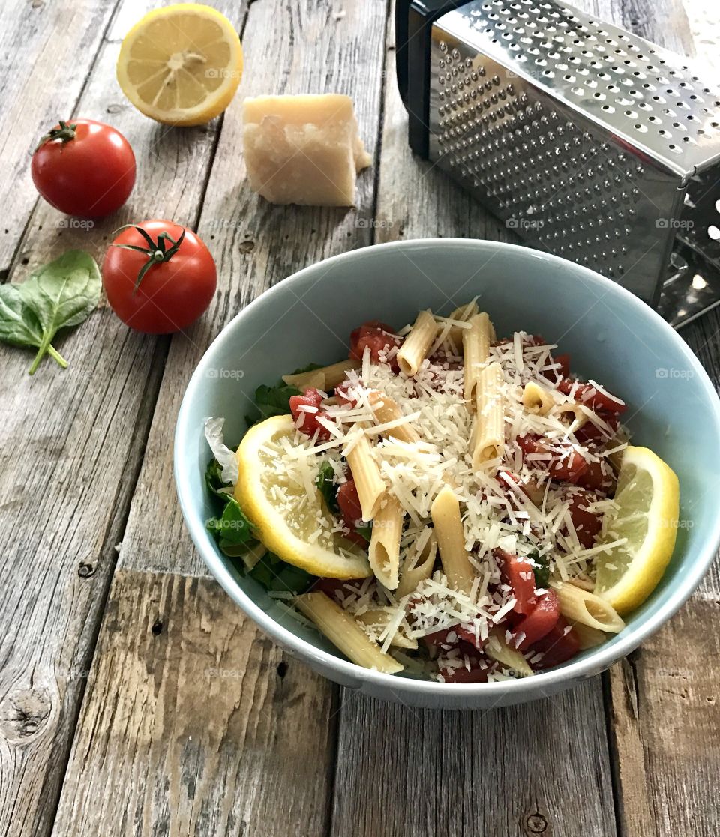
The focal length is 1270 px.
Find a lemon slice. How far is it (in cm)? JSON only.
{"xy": [639, 529], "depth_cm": 42.1}
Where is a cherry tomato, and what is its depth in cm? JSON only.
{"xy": [158, 277], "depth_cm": 53.8}
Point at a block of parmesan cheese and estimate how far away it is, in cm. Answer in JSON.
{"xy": [304, 149], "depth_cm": 58.0}
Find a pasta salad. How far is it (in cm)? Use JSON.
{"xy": [440, 501], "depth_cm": 41.7}
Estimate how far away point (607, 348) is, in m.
0.47
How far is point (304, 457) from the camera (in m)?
0.43
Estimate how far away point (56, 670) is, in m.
0.46
